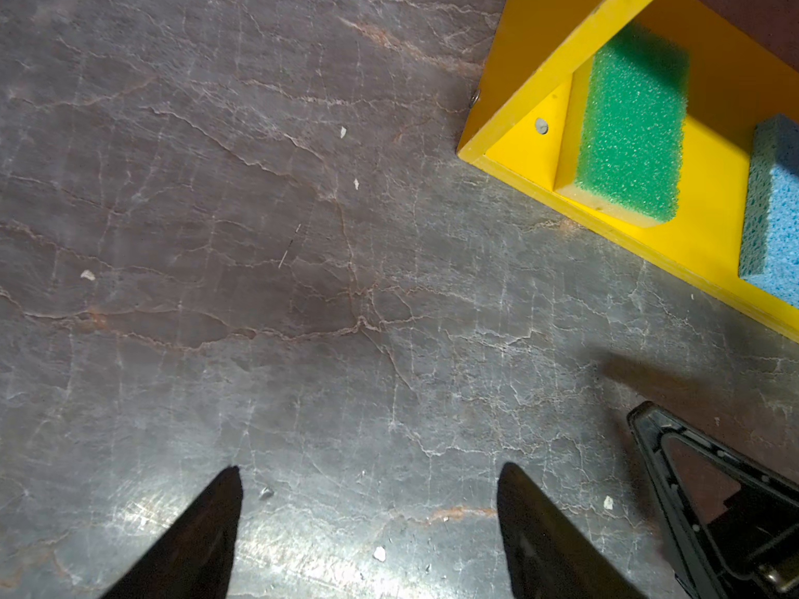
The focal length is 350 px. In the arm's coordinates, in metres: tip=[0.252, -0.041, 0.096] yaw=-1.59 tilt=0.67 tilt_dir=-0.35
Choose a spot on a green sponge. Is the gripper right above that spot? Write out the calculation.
Green sponge: pixel (631, 84)
Going straight down, the gripper lands at: (327, 417)
Error right in the image: about 0.178 m
Error up in the image: about 0.179 m
Image right, in the arm's axes = (cos(yaw), sin(yaw)) = (cos(-1.59), sin(-1.59)) = (-0.019, -1.000)
Image up, in the arm's axes = (-sin(yaw), cos(yaw)) = (1.000, -0.019)
Move = error right * image right + error up * image up = 0.178 * (-0.019, -1.000) + 0.179 * (1.000, -0.019) = (0.176, -0.181) m
New position = tip + move = (0.252, -0.041) + (0.176, -0.181) = (0.428, -0.222) m
Distance to move = sqrt(0.176^2 + (-0.181)^2) = 0.252 m
Lined up (within 0.02 m)? 0.252 >= 0.02, so no
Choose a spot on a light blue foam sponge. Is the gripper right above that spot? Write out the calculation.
Light blue foam sponge: pixel (784, 158)
Going straight down, the gripper lands at: (327, 417)
Error right in the image: about 0.316 m
Error up in the image: about 0.154 m
Image right, in the arm's axes = (cos(yaw), sin(yaw)) = (cos(-1.59), sin(-1.59)) = (-0.019, -1.000)
Image up, in the arm's axes = (-sin(yaw), cos(yaw)) = (1.000, -0.019)
Move = error right * image right + error up * image up = 0.316 * (-0.019, -1.000) + 0.154 * (1.000, -0.019) = (0.148, -0.319) m
New position = tip + move = (0.252, -0.041) + (0.148, -0.319) = (0.400, -0.360) m
Distance to move = sqrt(0.148^2 + (-0.319)^2) = 0.352 m
Lined up (within 0.02 m)? 0.352 >= 0.02, so no
